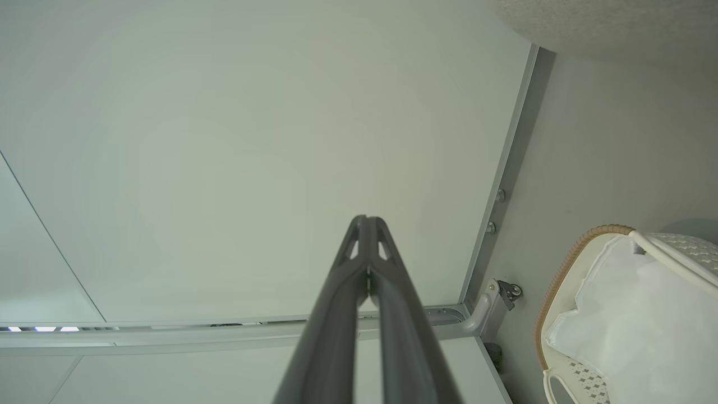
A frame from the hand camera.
What's the range from the camera to point <67, 14> (centimeters)?
~46.4 centimetres
How much farther from the camera is point <470, 107> than point <603, 297> (centimeters)?
~20.9 centimetres
At what distance from the camera does point <65, 60> appear (centimeters)?
~49.8 centimetres
